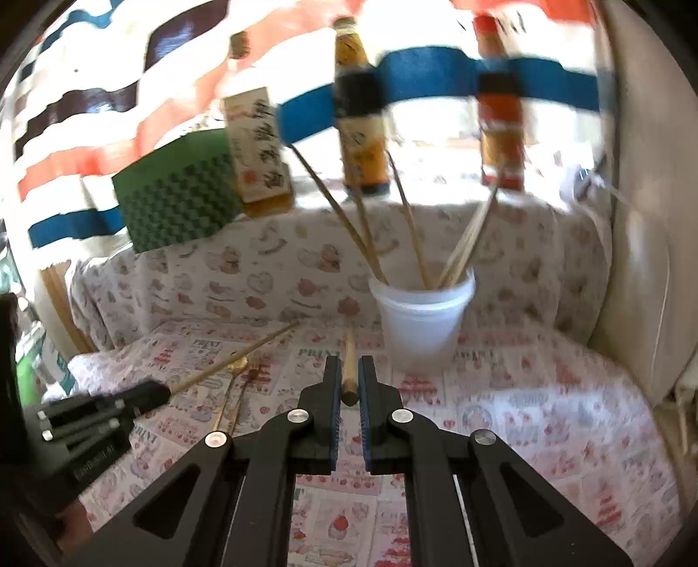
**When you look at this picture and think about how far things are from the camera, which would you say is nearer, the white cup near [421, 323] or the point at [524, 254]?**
the white cup near [421, 323]

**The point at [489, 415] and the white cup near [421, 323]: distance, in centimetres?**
11.0 centimetres

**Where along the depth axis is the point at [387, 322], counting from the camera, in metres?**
0.241 metres

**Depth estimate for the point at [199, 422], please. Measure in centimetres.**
22.7 centimetres

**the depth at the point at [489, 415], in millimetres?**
201 millimetres

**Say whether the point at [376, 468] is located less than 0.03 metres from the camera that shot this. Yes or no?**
no

